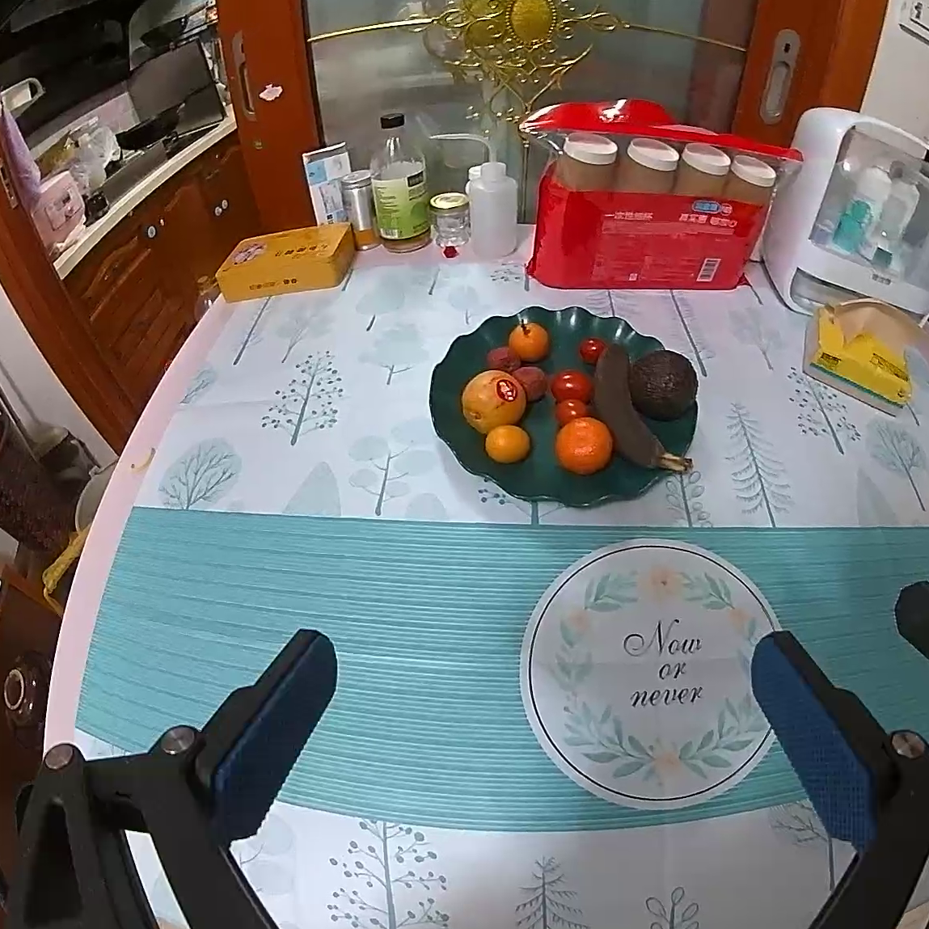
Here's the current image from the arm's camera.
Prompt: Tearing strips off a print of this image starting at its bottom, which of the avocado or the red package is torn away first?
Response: the avocado

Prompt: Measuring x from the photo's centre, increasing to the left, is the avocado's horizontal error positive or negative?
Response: negative

